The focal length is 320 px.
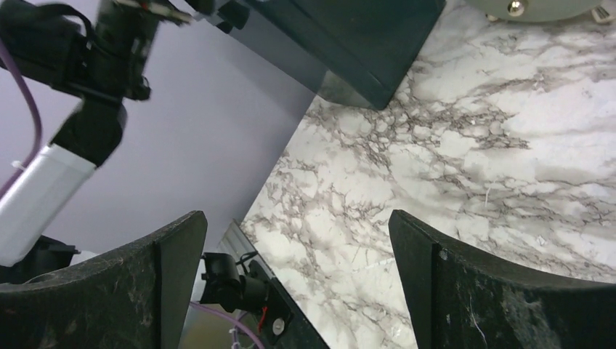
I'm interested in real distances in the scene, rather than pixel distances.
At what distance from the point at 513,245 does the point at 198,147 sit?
0.67 m

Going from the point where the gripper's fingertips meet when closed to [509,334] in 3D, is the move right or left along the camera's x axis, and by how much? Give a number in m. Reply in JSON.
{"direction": "right", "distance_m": 0.047}

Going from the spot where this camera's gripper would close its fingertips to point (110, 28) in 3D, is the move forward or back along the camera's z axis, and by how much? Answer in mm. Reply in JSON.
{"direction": "forward", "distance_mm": 168}

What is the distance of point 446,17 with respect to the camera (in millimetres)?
595

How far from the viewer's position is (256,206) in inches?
32.18

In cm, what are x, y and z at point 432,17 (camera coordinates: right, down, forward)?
(23.3, -30.4, 59.5)

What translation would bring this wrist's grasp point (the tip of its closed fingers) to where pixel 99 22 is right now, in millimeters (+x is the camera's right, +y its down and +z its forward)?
(-208, -175, 167)

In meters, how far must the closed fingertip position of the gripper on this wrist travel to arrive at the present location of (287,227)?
0.54

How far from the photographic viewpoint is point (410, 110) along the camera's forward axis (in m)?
0.56

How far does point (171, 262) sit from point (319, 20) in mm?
452

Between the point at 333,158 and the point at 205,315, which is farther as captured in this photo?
the point at 205,315

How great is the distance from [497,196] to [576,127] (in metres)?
0.11

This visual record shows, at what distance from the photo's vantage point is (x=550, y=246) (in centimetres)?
32.9

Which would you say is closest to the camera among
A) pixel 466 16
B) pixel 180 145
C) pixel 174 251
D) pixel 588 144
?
pixel 174 251

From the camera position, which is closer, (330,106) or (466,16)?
(466,16)

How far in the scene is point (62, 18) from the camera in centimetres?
31.9

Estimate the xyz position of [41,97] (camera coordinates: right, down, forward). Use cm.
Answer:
(-51.7, -15.3, 59.9)

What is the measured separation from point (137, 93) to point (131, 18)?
8.7 centimetres

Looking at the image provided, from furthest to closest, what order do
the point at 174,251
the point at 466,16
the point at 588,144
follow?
the point at 466,16
the point at 588,144
the point at 174,251

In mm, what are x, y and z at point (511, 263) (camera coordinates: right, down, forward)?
(54, 24, 85)

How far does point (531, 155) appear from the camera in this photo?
380 mm

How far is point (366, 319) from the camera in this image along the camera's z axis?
45.0cm

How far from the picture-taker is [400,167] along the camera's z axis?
1.717 feet

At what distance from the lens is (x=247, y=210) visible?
885mm

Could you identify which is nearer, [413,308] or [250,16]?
[413,308]

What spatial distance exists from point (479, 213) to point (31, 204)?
0.55m

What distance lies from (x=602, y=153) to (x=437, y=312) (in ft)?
1.19
